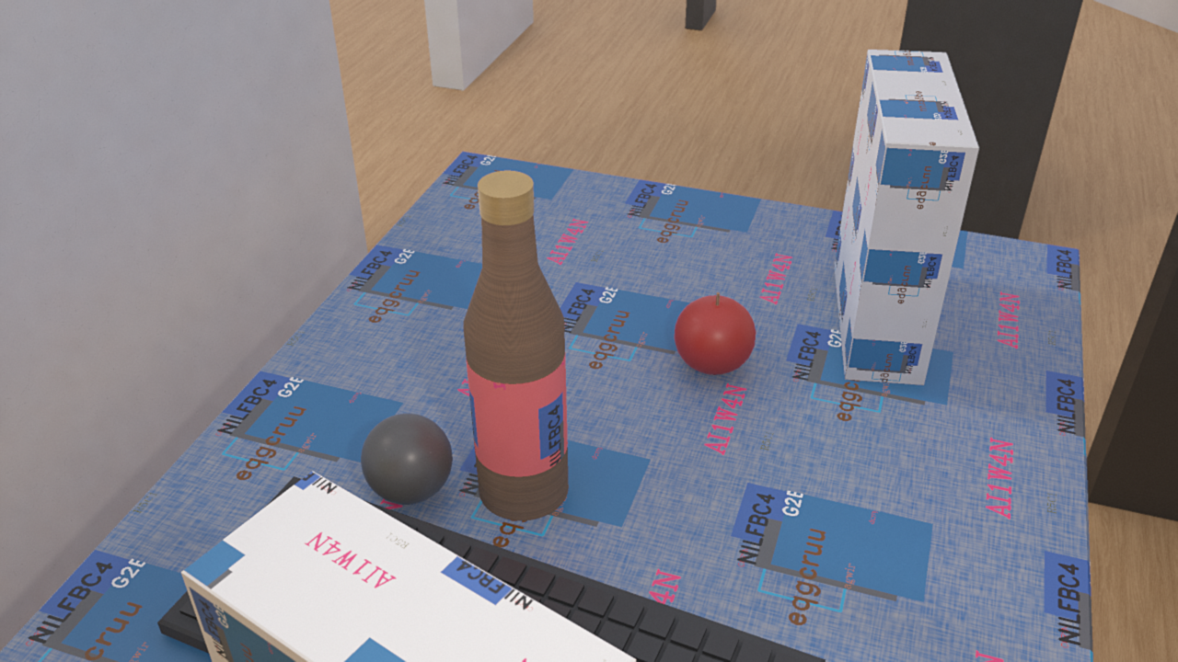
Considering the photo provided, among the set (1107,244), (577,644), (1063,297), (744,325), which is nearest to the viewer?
(577,644)

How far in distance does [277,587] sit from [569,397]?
418 mm

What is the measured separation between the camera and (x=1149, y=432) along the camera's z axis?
6.056 ft

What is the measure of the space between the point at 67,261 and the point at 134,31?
0.182 metres

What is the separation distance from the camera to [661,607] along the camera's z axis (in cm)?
62.9

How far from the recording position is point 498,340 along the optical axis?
0.618 m

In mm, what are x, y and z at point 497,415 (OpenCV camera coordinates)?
(-55, 50, 650)

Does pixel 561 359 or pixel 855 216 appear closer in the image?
pixel 561 359

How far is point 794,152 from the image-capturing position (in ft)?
10.063

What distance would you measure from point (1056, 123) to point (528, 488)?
2971mm

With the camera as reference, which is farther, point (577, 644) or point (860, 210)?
point (860, 210)

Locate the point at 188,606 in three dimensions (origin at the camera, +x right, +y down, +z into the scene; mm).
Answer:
(-232, 159, 628)

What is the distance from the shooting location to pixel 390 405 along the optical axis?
2.609ft

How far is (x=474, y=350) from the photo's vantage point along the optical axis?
631mm

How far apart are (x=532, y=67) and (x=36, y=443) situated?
2907 mm

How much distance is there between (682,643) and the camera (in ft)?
1.985

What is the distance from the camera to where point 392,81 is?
3470 millimetres
